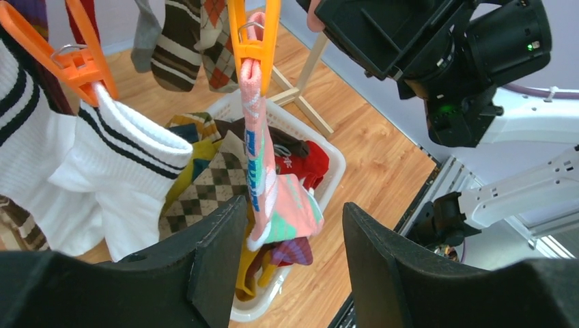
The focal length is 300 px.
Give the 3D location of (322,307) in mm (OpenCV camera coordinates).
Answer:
(50, 251, 523)

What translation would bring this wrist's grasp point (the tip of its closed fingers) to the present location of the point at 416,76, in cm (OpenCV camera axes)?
(12.2, -10.9, 14.2)

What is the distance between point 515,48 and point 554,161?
29.4 cm

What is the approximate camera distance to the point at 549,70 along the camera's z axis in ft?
1.96

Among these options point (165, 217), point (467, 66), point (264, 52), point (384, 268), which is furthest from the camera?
point (165, 217)

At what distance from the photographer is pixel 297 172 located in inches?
21.36

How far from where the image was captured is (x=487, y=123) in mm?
329

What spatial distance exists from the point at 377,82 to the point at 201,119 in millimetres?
606

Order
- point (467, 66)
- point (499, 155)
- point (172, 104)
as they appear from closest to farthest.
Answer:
point (467, 66)
point (172, 104)
point (499, 155)

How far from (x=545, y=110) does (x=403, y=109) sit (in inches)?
21.59

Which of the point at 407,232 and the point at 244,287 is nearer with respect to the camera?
the point at 244,287

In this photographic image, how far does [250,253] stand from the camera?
393 mm

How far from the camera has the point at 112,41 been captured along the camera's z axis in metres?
0.66

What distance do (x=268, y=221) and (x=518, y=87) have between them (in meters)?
0.33

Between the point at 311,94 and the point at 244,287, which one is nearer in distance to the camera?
the point at 244,287

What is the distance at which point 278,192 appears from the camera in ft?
1.13

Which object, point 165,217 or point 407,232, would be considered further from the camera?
point 407,232

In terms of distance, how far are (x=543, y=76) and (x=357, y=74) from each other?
0.45m

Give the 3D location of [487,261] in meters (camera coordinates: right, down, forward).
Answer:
(0.464, 0.226, 0.700)

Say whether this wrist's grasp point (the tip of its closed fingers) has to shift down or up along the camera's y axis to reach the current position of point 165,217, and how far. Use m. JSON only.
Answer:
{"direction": "down", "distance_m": 0.049}

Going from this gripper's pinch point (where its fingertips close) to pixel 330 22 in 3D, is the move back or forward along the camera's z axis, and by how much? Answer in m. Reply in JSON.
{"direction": "forward", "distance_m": 0.057}

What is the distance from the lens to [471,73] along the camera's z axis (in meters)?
0.28

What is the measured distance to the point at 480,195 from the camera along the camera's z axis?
51.4 centimetres

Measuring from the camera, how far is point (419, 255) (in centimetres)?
7.9

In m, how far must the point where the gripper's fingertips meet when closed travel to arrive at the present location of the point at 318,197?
0.37

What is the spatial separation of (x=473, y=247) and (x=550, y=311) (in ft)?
2.65

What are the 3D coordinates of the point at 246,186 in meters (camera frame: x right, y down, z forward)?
(-0.067, 0.027, 0.413)
